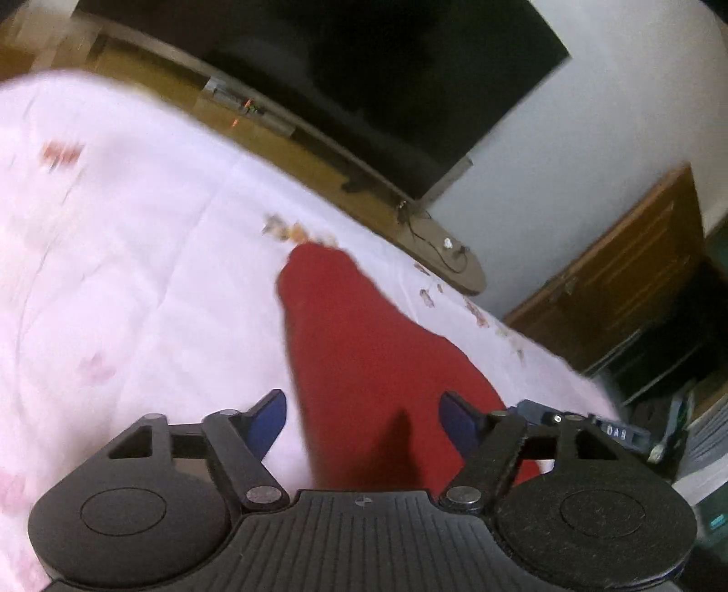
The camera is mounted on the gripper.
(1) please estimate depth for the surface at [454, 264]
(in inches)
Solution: 45.4 inches.
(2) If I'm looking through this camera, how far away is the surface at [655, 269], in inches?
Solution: 54.1 inches.
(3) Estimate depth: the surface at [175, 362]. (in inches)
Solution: 5.5 inches.
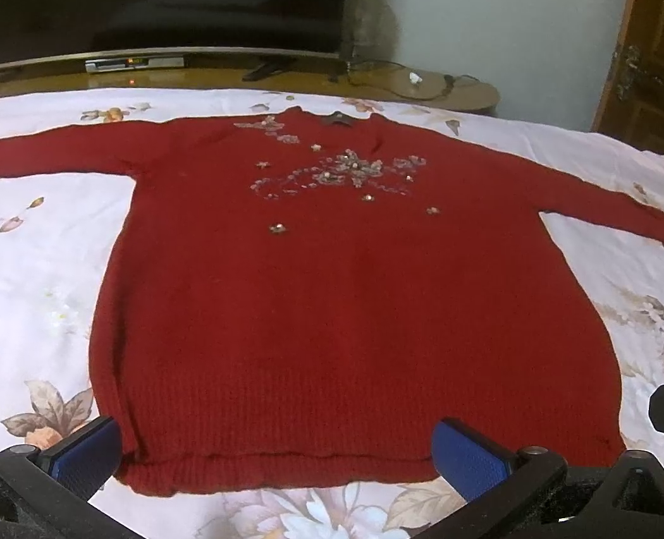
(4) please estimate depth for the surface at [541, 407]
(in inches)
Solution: 11.0 inches.
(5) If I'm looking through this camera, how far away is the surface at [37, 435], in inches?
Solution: 8.5 inches.
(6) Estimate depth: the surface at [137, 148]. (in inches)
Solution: 20.6 inches.
